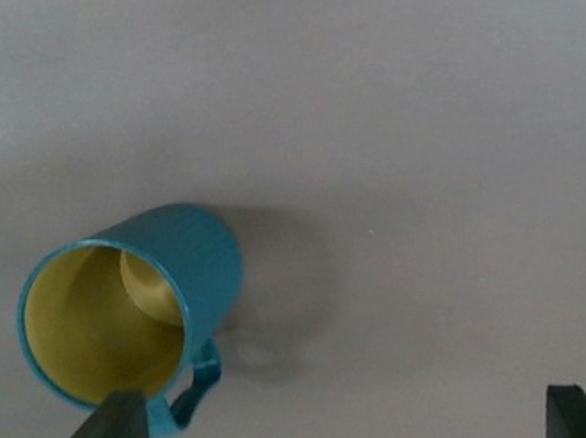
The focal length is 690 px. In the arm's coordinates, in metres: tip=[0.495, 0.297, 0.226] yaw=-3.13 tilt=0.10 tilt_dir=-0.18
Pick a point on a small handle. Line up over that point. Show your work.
Small handle: at (169, 421)
Going straight down, the gripper lands at: (411, 216)
Gap right in the image ≈ -0.110 m
Gap up in the image ≈ -0.082 m
Image right, in the arm's axes = (cos(yaw), sin(yaw)) = (cos(-3.13), sin(-3.13)) = (-1.000, -0.012)
Image up, in the arm's axes = (-sin(yaw), cos(yaw)) = (0.012, -1.000)
Move = gap right · image right + gap up · image up = -0.110 · (-1.000, -0.012) + (-0.082) · (0.012, -1.000) = (0.109, 0.083) m
Goal = tip + move = (0.495, 0.297) + (0.109, 0.083) = (0.604, 0.380) m
Length of the move = √(0.109² + 0.083²) = 0.137 m
Lined up before the move (within 0.02 m)? 0.137 ≥ 0.02, so no
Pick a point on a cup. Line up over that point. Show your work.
Cup: at (123, 307)
Going straight down, the gripper lands at: (411, 216)
Gap right in the image ≈ -0.165 m
Gap up in the image ≈ -0.050 m
Image right, in the arm's axes = (cos(yaw), sin(yaw)) = (cos(-3.13), sin(-3.13)) = (-1.000, -0.012)
Image up, in the arm's axes = (-sin(yaw), cos(yaw)) = (0.012, -1.000)
Move = gap right · image right + gap up · image up = -0.165 · (-1.000, -0.012) + (-0.050) · (0.012, -1.000) = (0.164, 0.052) m
Goal = tip + move = (0.495, 0.297) + (0.164, 0.052) = (0.659, 0.349) m
Length of the move = √(0.164² + 0.052²) = 0.172 m
Lined up before the move (within 0.02 m)? 0.172 ≥ 0.02, so no
